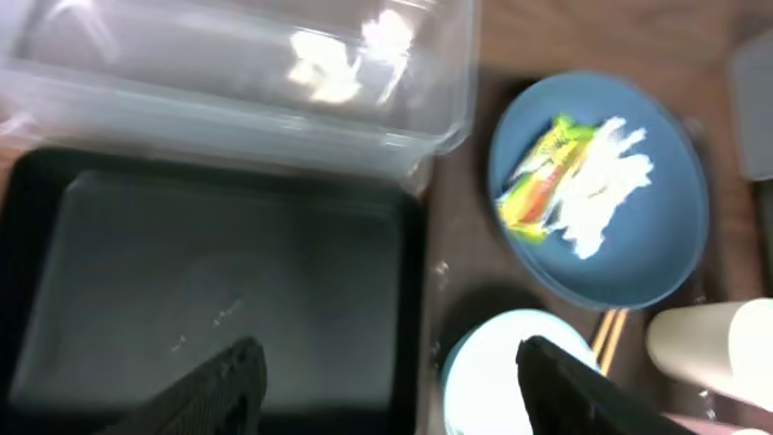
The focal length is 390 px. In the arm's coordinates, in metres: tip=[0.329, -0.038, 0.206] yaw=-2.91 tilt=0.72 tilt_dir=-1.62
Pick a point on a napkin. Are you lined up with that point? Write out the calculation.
Napkin: pixel (609, 181)
Spot straight below the gripper: (321, 326)
Gap right in the image ≈ 0.241 m
Gap up in the image ≈ 0.123 m
Image right, in the arm's axes = (cos(yaw), sin(yaw)) = (cos(-2.91), sin(-2.91)) = (-0.973, -0.230)
Image up, in the arm's axes = (-sin(yaw), cos(yaw)) = (0.230, -0.973)
Move = gap right * image right + gap up * image up = 0.241 * (-0.973, -0.230) + 0.123 * (0.230, -0.973) = (-0.206, -0.175) m
Target = tip + move = (0.329, -0.038) + (-0.206, -0.175) = (0.123, -0.213) m
Distance to move = sqrt((-0.206)^2 + (-0.175)^2) = 0.270 m
Lined up (within 0.02 m)? 0.270 >= 0.02, so no
